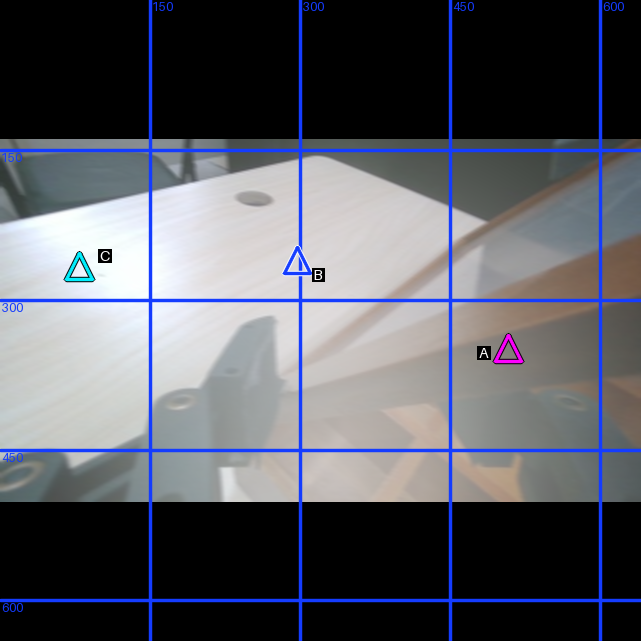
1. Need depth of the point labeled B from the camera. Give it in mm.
352 millimeters
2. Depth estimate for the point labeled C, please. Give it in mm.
293 millimeters
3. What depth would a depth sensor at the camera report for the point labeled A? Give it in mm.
48 millimeters
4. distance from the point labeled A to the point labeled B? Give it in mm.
316 millimeters
